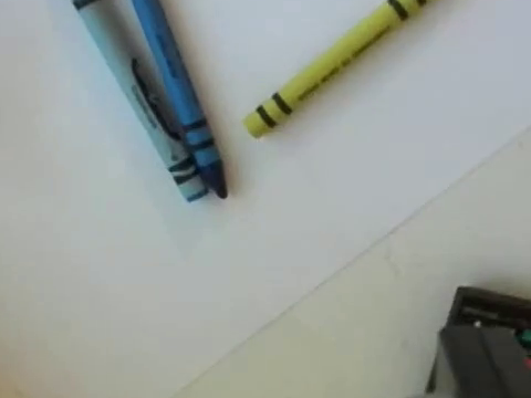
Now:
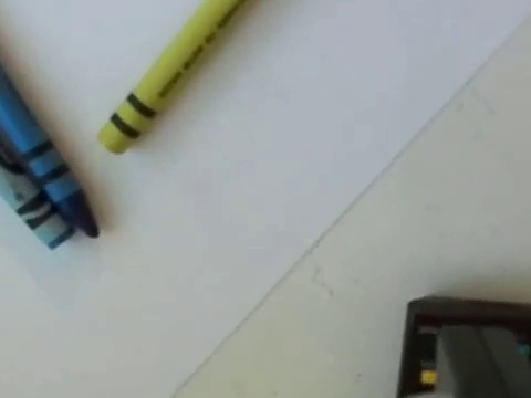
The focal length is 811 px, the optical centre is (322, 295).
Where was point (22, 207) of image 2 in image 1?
[174, 166]
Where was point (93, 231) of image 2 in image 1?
[223, 193]
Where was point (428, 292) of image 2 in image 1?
[472, 283]
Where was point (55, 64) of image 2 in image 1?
[223, 62]
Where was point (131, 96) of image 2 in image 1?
[275, 95]
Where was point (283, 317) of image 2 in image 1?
[355, 285]
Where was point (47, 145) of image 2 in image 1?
[203, 122]
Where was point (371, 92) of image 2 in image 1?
[457, 122]
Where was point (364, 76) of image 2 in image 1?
[454, 109]
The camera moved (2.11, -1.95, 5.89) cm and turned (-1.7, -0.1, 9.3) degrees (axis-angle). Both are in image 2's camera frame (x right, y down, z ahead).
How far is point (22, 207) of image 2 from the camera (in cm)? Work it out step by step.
Match in image 1: (174, 166)
Lens distortion: small
Without the rotation = (174, 166) rotated by (1.7, 0.1, -9.3) degrees = (154, 167)
Shift in x = 154 - 22 = 132 px
Pixels from centre = 154 - 322 = -168 px
Depth = (focal length · move right - pixels from centre · move ahead) / shift = (811 · 2.11 - (-168) · 5.89) / 132 = (1711.21 - (-989.52)) / 132 = 2700.73 / 132 = 20.5 cm
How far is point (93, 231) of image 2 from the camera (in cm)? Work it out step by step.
Match in image 1: (223, 193)
Lens distortion: small
Without the rotation = (223, 193) rotated by (1.7, 0.1, -9.3) degrees = (207, 186)
Shift in x = 207 - 93 = 114 px
Pixels from centre = 207 - 322 = -115 px
Depth = (focal length · move right - pixels from centre · move ahead) / shift = (811 · 2.11 - (-115) · 5.89) / 114 = (1711.21 - (-677.35)) / 114 = 2388.56 / 114 = 21.0 cm
